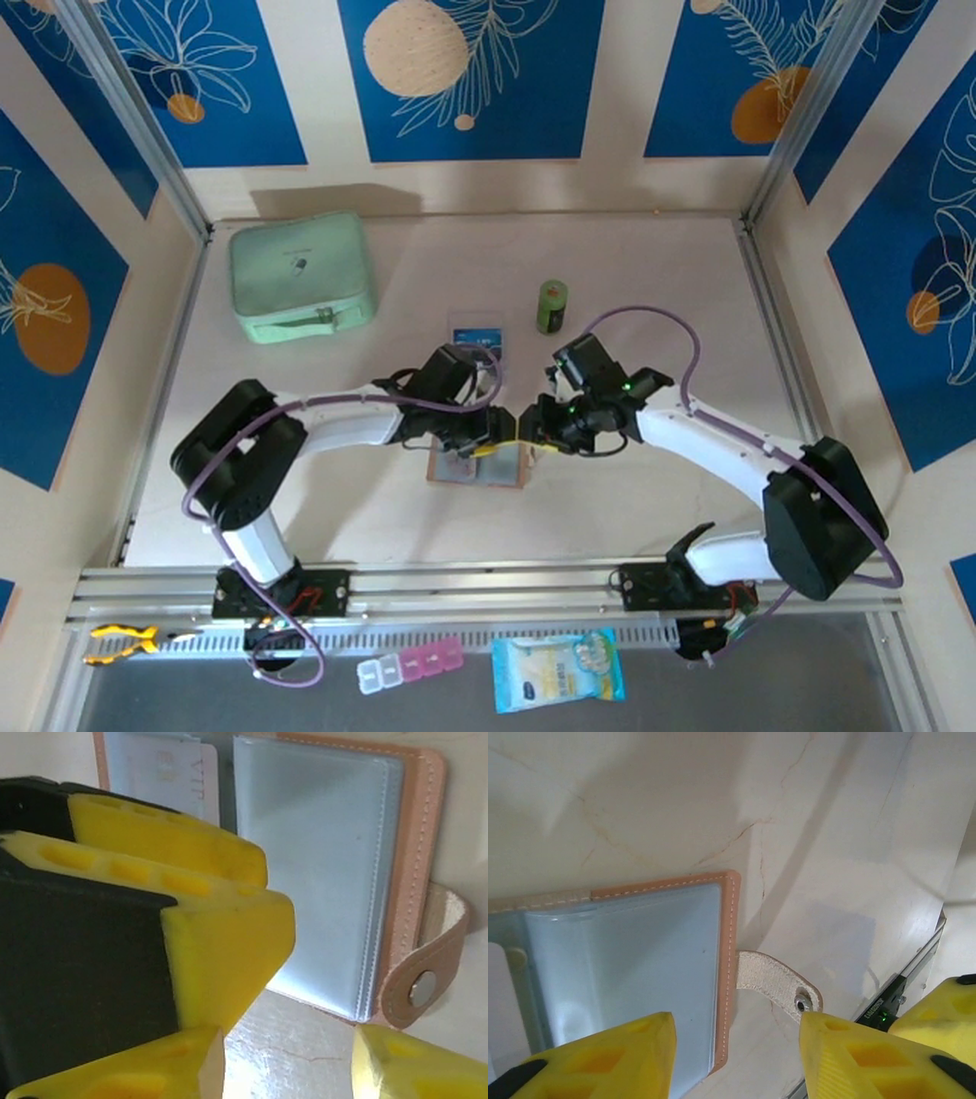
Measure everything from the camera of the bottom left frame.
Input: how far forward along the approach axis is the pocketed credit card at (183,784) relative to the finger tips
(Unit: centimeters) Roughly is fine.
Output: About 11 cm.
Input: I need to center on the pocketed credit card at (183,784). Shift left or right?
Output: Left.
